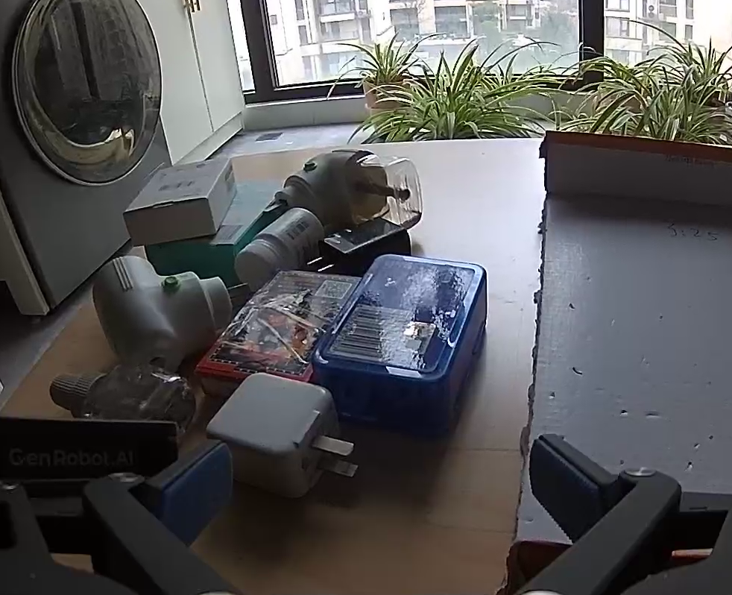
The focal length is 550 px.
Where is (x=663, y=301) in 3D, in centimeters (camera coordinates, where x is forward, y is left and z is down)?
(26.8, -15.9, 0.1)

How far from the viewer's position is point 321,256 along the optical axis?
0.335 metres

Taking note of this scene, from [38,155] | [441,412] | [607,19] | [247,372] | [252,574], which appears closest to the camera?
[252,574]

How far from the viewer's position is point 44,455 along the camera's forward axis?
4.56 inches

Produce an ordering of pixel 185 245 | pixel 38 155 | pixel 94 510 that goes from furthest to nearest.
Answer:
1. pixel 38 155
2. pixel 185 245
3. pixel 94 510

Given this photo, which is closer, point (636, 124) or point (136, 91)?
point (636, 124)

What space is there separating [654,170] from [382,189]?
19.3 cm

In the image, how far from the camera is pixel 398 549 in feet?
0.578

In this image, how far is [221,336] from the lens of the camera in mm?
263

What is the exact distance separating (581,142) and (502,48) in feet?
5.394

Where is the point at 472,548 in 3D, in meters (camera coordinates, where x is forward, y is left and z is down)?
(0.172, -0.036, 0.084)

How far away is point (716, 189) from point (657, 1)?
1.708 meters

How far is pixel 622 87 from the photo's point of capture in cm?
124.3

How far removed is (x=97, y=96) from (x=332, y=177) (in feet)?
3.243

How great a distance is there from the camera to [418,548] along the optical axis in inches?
6.90

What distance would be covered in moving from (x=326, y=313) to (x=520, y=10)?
181.8 centimetres

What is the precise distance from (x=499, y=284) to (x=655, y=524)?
0.241 m

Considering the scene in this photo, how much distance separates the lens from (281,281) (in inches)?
11.70

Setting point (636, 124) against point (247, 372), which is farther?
point (636, 124)

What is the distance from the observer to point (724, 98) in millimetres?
1341

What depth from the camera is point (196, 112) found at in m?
1.615

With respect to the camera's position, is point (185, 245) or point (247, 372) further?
point (185, 245)

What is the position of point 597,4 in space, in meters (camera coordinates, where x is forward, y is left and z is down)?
(1.591, -0.778, -1.002)
